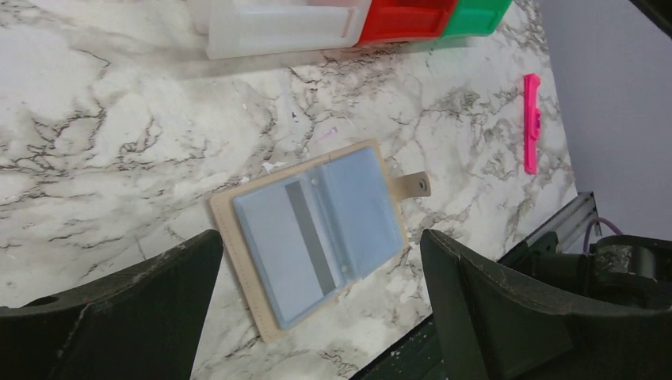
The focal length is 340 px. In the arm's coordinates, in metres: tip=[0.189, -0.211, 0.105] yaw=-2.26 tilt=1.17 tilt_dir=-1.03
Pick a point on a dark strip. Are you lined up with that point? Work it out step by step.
Dark strip: pixel (295, 191)
Going straight down, the gripper lands at: (238, 243)
Error right in the image ≈ 0.038 m
Error up in the image ≈ 0.036 m
Image right, in the arm's axes = (cos(yaw), sin(yaw)) = (cos(-2.26), sin(-2.26)) = (-0.636, -0.772)
Image up, in the arm's axes = (-sin(yaw), cos(yaw)) = (0.772, -0.636)
Move = error right * image right + error up * image up = 0.038 * (-0.636, -0.772) + 0.036 * (0.772, -0.636) = (0.004, -0.052) m
Target = tip + move = (0.189, -0.211) + (0.004, -0.052) = (0.193, -0.263) m
Distance to move = sqrt(0.004^2 + (-0.052)^2) = 0.052 m
Lined up (within 0.02 m)? 0.052 >= 0.02, so no
